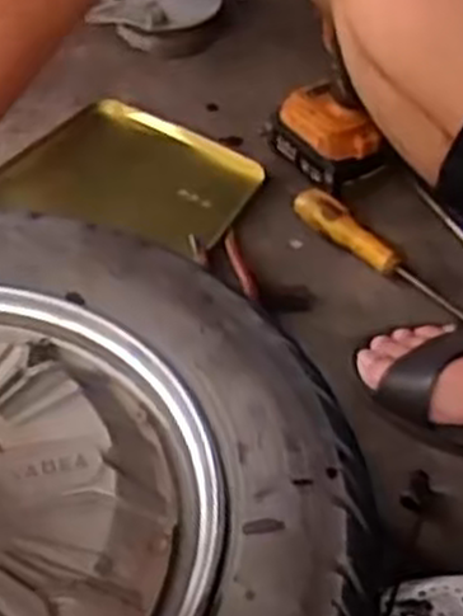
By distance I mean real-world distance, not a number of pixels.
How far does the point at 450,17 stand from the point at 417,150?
3.40 inches

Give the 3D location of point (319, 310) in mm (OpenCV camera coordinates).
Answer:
(75, 2, 829)

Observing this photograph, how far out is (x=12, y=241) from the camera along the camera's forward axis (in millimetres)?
527

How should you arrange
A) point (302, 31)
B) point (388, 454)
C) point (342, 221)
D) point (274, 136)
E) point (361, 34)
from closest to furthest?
point (361, 34)
point (388, 454)
point (342, 221)
point (274, 136)
point (302, 31)

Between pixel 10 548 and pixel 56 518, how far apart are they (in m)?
0.021

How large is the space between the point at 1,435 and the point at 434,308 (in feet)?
1.546

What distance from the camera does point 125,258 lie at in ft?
1.703

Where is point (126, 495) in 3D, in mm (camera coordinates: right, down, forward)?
(-44, 79, 419)

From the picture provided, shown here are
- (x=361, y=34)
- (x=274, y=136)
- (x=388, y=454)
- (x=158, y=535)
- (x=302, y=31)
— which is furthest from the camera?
(x=302, y=31)

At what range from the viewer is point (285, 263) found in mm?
864

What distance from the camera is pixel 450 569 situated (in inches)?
25.84

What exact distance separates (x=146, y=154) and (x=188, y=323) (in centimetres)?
51.1

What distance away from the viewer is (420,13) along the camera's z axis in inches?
17.29

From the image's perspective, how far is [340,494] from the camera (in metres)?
0.423

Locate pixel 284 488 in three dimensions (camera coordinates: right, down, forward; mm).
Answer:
(23, 77, 421)

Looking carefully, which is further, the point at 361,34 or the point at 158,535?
the point at 361,34

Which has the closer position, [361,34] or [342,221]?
[361,34]

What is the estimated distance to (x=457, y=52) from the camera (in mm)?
440

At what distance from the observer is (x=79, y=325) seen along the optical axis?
0.507 m

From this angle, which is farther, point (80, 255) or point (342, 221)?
point (342, 221)

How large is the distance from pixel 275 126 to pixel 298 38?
22.3 centimetres

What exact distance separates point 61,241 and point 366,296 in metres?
0.368

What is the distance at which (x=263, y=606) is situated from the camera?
384mm
